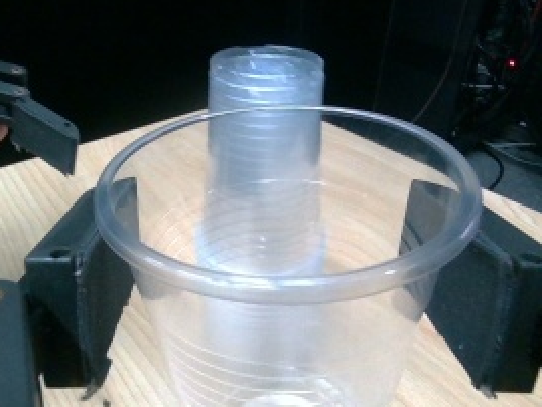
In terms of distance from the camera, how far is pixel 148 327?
0.292 m

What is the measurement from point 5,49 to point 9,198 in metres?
0.562

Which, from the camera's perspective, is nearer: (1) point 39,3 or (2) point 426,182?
(2) point 426,182

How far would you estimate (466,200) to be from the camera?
0.244 feet

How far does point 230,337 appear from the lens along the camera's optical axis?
0.065 m

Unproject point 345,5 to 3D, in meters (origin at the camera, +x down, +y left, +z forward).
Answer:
(-0.618, -0.228, 1.372)

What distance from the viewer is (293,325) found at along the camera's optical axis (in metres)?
0.062

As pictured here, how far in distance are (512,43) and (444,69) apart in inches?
25.49

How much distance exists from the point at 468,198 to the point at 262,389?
0.045 m

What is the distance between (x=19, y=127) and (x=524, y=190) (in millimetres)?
1727

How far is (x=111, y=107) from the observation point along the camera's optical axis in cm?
103.6

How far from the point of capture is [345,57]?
1449mm

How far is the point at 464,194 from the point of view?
3.01 inches

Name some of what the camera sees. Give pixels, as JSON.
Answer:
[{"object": "single clear plastic cup", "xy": [285, 283]}]

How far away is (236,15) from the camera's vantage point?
1239 mm

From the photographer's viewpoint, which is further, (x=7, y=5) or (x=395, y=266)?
(x=7, y=5)

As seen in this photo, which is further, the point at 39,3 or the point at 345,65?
the point at 345,65

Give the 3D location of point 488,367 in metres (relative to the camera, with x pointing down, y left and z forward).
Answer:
(0.027, -0.036, 0.077)
